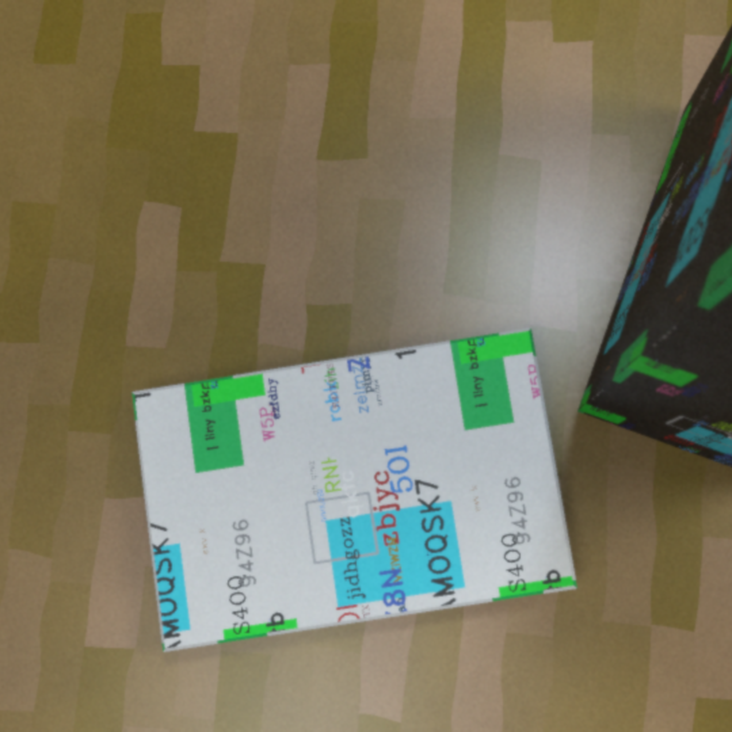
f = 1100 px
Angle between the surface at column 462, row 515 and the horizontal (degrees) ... 0 degrees
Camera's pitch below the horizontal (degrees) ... 81 degrees
